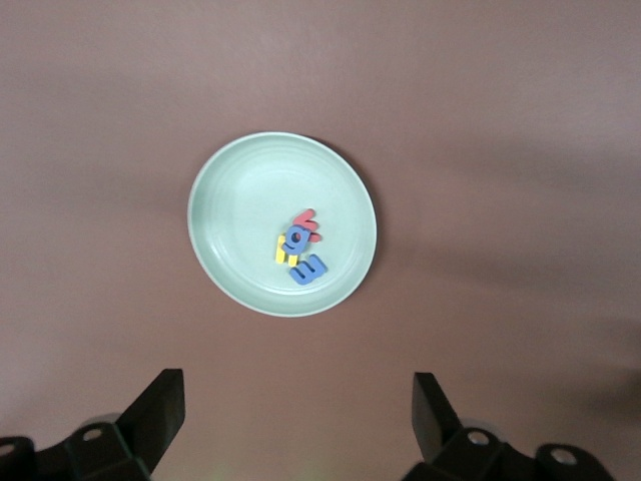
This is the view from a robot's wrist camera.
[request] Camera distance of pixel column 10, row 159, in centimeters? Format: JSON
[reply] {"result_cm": 45.1}
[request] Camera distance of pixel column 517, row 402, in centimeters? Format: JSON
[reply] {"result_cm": 45.9}
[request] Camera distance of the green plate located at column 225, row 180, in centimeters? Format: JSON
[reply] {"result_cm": 41.1}
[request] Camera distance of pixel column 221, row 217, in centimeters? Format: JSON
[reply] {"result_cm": 42.8}
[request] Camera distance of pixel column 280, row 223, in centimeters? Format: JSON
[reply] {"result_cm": 42.3}
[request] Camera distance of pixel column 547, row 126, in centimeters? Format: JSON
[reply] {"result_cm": 35.4}
